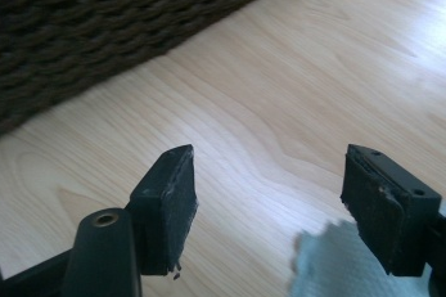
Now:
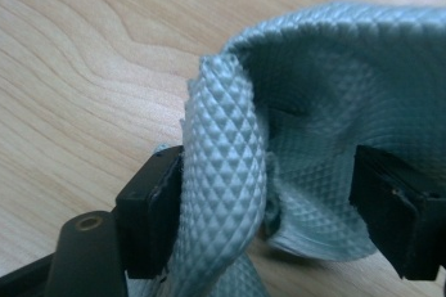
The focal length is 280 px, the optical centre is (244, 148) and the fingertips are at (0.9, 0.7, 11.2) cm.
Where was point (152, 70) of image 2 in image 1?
[300, 177]
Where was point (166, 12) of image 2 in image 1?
[306, 136]
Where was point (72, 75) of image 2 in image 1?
[248, 174]
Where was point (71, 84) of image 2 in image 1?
[248, 181]
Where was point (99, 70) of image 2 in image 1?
[266, 173]
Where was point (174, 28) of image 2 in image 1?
[312, 149]
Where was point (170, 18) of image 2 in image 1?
[308, 141]
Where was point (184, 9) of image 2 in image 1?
[317, 135]
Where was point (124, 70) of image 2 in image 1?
[281, 175]
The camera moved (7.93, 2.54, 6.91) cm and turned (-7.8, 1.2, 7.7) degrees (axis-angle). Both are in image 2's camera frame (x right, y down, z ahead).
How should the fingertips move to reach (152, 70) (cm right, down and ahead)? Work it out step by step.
In image 1: (300, 177)
Lens distortion: small
Without the rotation = (300, 177) rotated by (7.8, -1.2, -7.7) degrees = (295, 132)
Shift in x = 295 - 152 = 143 px
Pixels from centre = 295 - 244 = 51 px
Depth = (focal length · move right - pixels from centre · move ahead) / shift = (280 · 7.93 - 51 · 6.91) / 143 = (2220.4 - 352.41) / 143 = 1867.99 / 143 = 13.1 cm
Right of the camera = (x - centre x) · depth / focal length = (152 - 244) · 13.1 / 280 = -4.3 cm
Down from the camera = (y - centre y) · depth / focal length = (70 - 148) · 13.1 / 280 = -3.6 cm
From the fingertips = (right, down, depth) - fingertips = (-4.3, -3.6, 13.1) - (0.9, 0.7, 11.2) = (-5.2, -4.3, 1.9) cm
Would the fingertips close on that exact spot? no
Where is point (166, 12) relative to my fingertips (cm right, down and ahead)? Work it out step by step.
In image 1: (306, 136)
Lens distortion: small
Without the rotation = (306, 136) rotated by (7.8, -1.2, -7.7) degrees = (296, 90)
Shift in x = 296 - 166 = 130 px
Pixels from centre = 296 - 244 = 52 px
Depth = (focal length · move right - pixels from centre · move ahead) / shift = (280 · 7.93 - 52 · 6.91) / 130 = (2220.4 - 359.32) / 130 = 1861.08 / 130 = 14.3 cm
Right of the camera = (x - centre x) · depth / focal length = (166 - 244) · 14.3 / 280 = -4.0 cm
Down from the camera = (y - centre y) · depth / focal length = (12 - 148) · 14.3 / 280 = -6.9 cm
From the fingertips = (right, down, depth) - fingertips = (-4.0, -6.9, 14.3) - (0.9, 0.7, 11.2) = (-4.9, -7.6, 3.1) cm
Would the fingertips close on that exact spot? no
